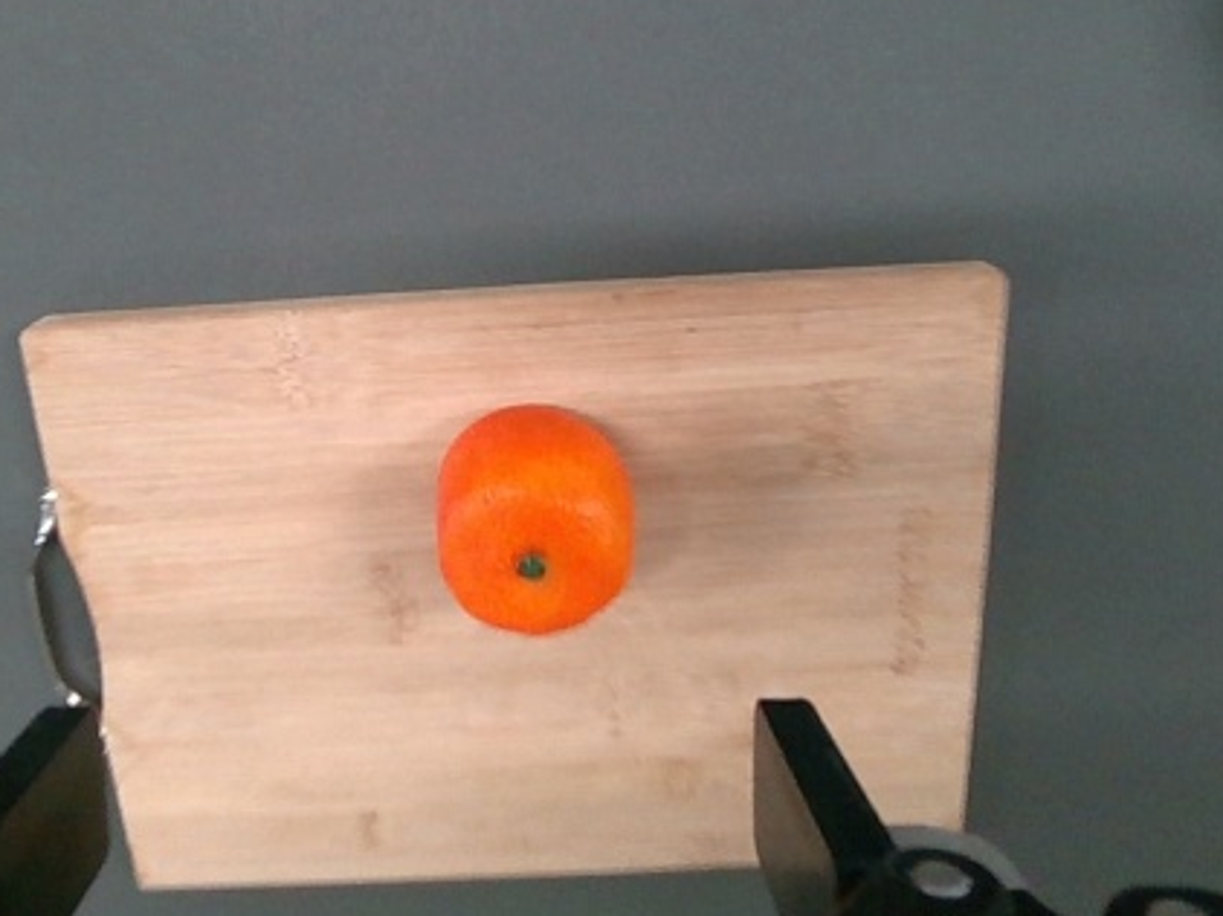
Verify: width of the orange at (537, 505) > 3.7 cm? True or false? True
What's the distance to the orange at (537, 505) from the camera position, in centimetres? Depth: 33.7 cm.
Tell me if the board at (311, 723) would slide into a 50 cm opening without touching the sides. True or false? True
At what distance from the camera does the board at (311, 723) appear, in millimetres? Close to 427 mm.
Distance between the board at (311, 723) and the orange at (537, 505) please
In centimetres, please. Roughly 15.6 cm in a straight line.
